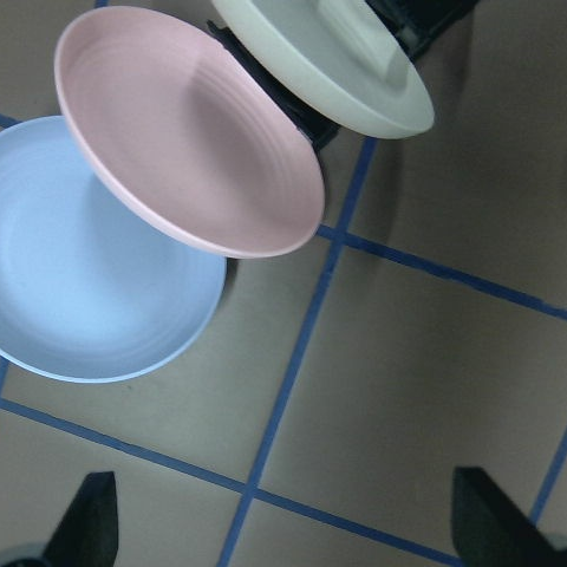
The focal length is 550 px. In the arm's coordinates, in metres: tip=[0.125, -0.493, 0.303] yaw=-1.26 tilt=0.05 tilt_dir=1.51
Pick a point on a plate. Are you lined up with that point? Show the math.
Plate: pixel (73, 288)
Where the gripper would land: (271, 317)
Gap right in the picture: about -0.153 m
Gap up in the picture: about 0.031 m
Picture right, in the arm's axes = (cos(yaw), sin(yaw)) = (cos(-1.26), sin(-1.26)) = (0.306, -0.952)
Picture up, in the arm's axes = (-sin(yaw), cos(yaw)) = (0.952, 0.306)
Move = gap right * picture right + gap up * picture up = -0.153 * (0.306, -0.952) + 0.031 * (0.952, 0.306) = (-0.017, 0.155) m
Target = tip + move = (0.125, -0.493) + (-0.017, 0.155) = (0.108, -0.338) m
Length of the move = sqrt((-0.017)^2 + 0.155^2) = 0.156 m
Lined up (within 0.02 m)? 0.156 >= 0.02, so no
